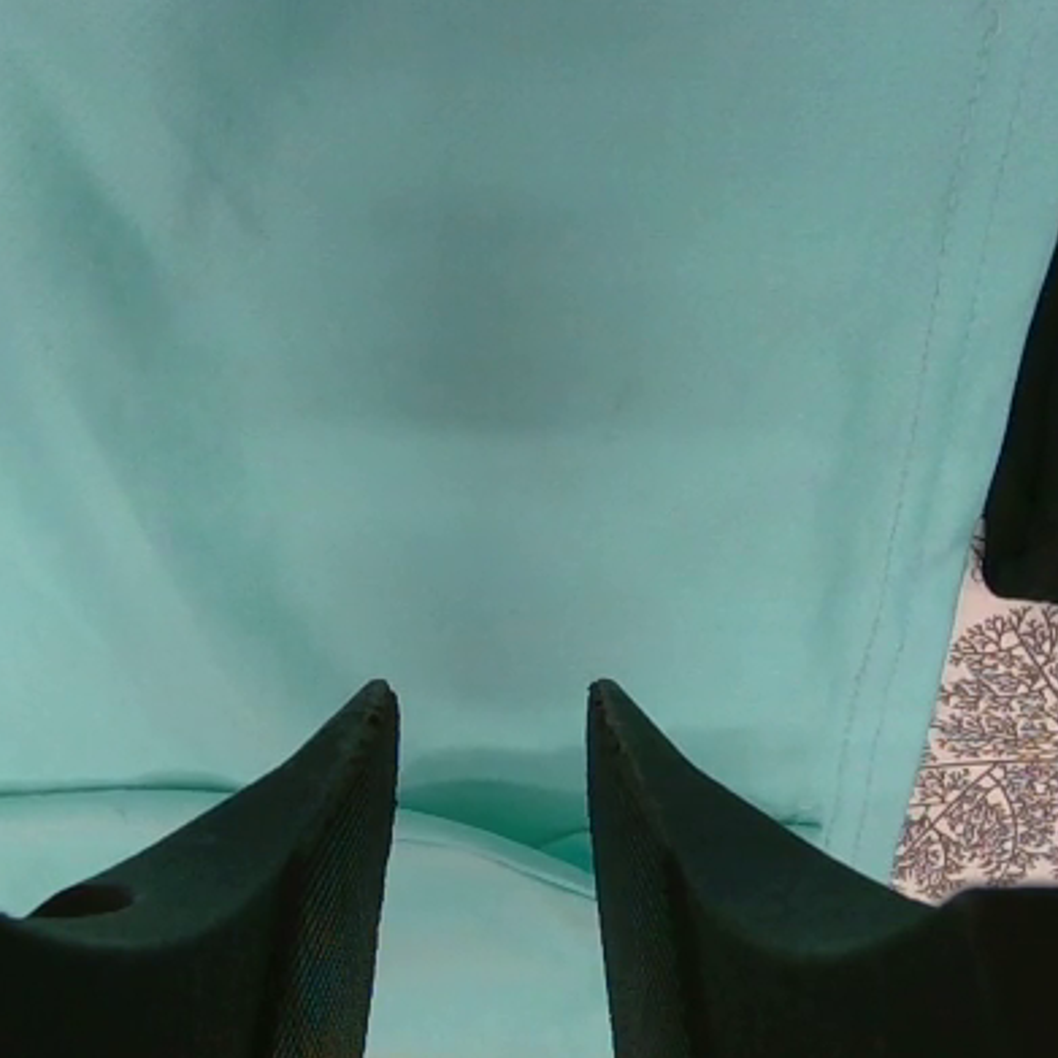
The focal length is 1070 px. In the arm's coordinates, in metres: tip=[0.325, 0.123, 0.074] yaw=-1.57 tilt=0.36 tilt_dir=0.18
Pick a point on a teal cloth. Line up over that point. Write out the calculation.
Teal cloth: pixel (188, 323)
Spot straight below the gripper: (515, 505)
Error right in the image ≈ -0.058 m
Error up in the image ≈ 0.035 m
Image right, in the arm's axes = (cos(yaw), sin(yaw)) = (cos(-1.57), sin(-1.57)) = (0.001, -1.000)
Image up, in the arm's axes = (-sin(yaw), cos(yaw)) = (1.000, 0.001)
Move = error right × image right + error up × image up = -0.058 × (0.001, -1.000) + 0.035 × (1.000, 0.001) = (0.035, 0.058) m
New position = tip + move = (0.325, 0.123) + (0.035, 0.058) = (0.360, 0.181) m
Length of the move = √(0.035² + 0.058²) = 0.068 m
Lined up before moving (within 0.02 m)? 0.068 ≥ 0.02, so no
